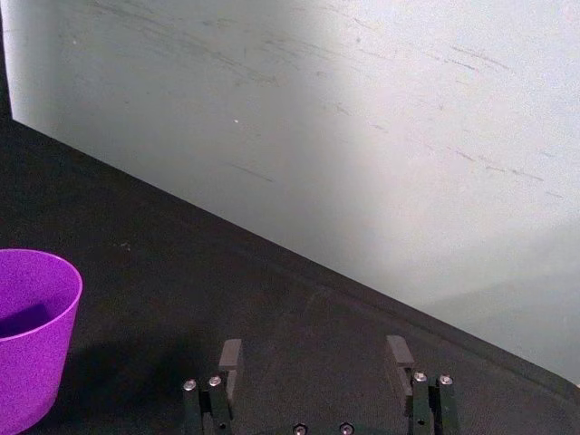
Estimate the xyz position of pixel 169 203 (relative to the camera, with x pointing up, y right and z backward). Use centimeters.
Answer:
(1.8, -14.5, -43.0)

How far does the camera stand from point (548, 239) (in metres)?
0.602

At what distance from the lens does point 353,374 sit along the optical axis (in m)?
0.301

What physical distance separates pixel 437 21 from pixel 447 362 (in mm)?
491

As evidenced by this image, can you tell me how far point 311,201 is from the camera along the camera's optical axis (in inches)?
28.36

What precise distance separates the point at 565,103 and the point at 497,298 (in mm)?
355

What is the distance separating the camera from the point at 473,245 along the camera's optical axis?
649 millimetres

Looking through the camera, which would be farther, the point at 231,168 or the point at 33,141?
the point at 231,168

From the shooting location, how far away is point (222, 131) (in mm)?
723

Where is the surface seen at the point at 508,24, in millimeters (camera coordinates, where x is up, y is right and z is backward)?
(283, 320, -515)

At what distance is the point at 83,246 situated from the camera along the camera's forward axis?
0.328 meters

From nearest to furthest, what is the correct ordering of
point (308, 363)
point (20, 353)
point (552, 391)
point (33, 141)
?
1. point (20, 353)
2. point (308, 363)
3. point (552, 391)
4. point (33, 141)

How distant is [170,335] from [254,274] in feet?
0.367

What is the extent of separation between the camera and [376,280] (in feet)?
2.433

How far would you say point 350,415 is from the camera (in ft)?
0.884

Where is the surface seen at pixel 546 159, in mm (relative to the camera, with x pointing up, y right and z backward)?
(94, 408, -562)

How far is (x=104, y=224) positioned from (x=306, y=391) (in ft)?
0.837

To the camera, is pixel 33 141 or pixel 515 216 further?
pixel 515 216

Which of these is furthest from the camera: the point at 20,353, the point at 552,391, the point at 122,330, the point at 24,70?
the point at 24,70

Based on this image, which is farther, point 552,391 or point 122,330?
point 552,391

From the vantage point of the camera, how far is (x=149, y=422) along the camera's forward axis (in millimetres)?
224

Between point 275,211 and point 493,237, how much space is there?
413 mm

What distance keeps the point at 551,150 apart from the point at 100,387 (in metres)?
0.663
